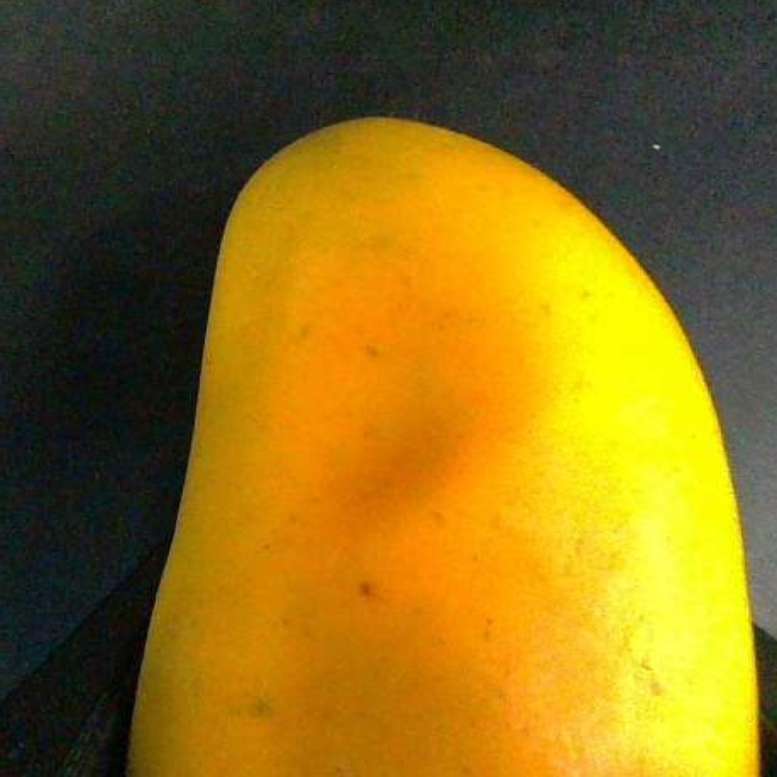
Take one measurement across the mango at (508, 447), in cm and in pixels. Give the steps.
Actual size ≈ 5.4 cm
Edge pixels: (192, 447), (723, 447)
Size in the image = 723 − 192 = 531 px
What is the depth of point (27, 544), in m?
0.114
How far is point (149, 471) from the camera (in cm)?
11.3
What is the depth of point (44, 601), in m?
0.113
